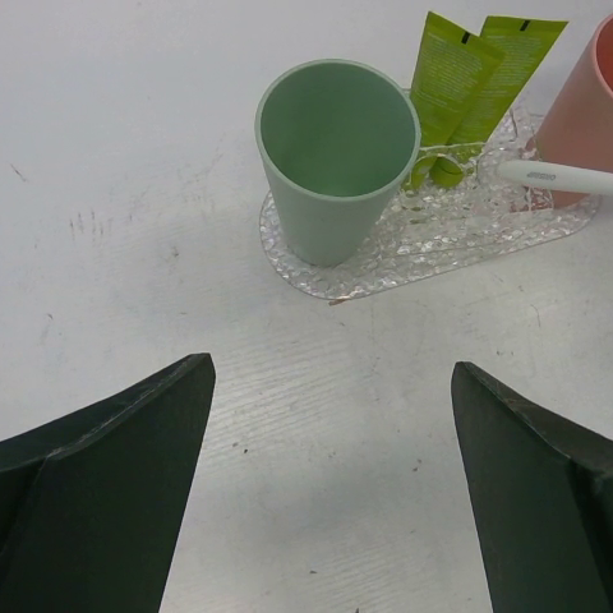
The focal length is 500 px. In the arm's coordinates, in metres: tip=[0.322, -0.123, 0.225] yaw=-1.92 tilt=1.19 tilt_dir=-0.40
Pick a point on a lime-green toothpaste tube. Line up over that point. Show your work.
Lime-green toothpaste tube: at (524, 38)
Spot straight below the gripper: (305, 424)
Gap right in the image ~ 0.107 m
Gap up in the image ~ 0.199 m
Image right, in the arm's axes = (cos(yaw), sin(yaw)) = (cos(-1.92), sin(-1.92)) = (-0.342, -0.940)
Image up, in the arm's axes = (-sin(yaw), cos(yaw)) = (0.940, -0.342)
Move = gap right * image right + gap up * image up = 0.107 * (-0.342, -0.940) + 0.199 * (0.940, -0.342) = (0.150, -0.169) m
Target = tip + move = (0.322, -0.123) + (0.150, -0.169) = (0.472, -0.292) m
Distance to move = sqrt(0.150**2 + (-0.169)**2) = 0.226 m
Lined up already (within 0.02 m)? 0.226 >= 0.02, so no
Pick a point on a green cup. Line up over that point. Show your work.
Green cup: at (337, 124)
Spot straight below the gripper: (305, 424)
Gap right in the image ~ 0.011 m
Gap up in the image ~ 0.177 m
Image right, in the arm's axes = (cos(yaw), sin(yaw)) = (cos(-1.92), sin(-1.92)) = (-0.342, -0.940)
Image up, in the arm's axes = (-sin(yaw), cos(yaw)) = (0.940, -0.342)
Move = gap right * image right + gap up * image up = 0.011 * (-0.342, -0.940) + 0.177 * (0.940, -0.342) = (0.163, -0.071) m
Target = tip + move = (0.322, -0.123) + (0.163, -0.071) = (0.485, -0.194) m
Distance to move = sqrt(0.163**2 + (-0.071)**2) = 0.178 m
Lined up already (within 0.02 m)? 0.178 >= 0.02, so no
